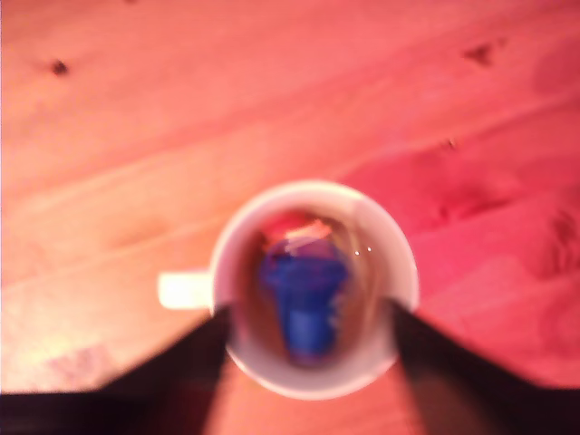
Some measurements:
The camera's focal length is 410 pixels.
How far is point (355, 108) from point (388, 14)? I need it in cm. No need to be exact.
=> 6 cm
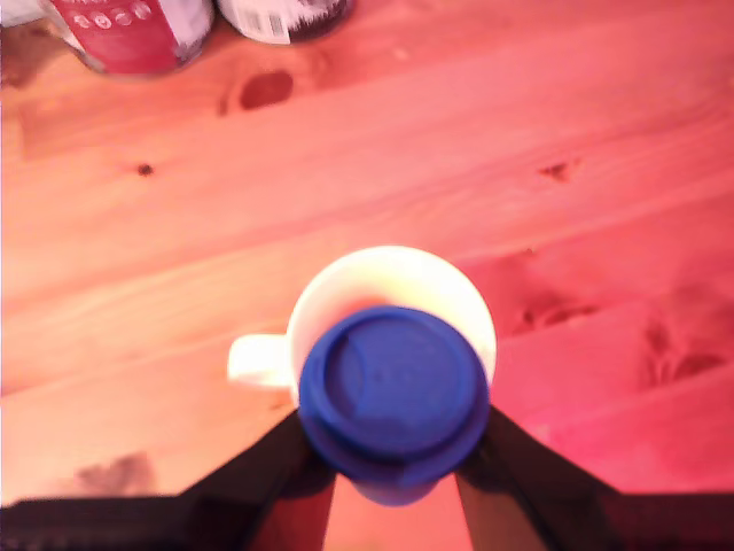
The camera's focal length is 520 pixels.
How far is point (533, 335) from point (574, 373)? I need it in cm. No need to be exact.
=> 3 cm
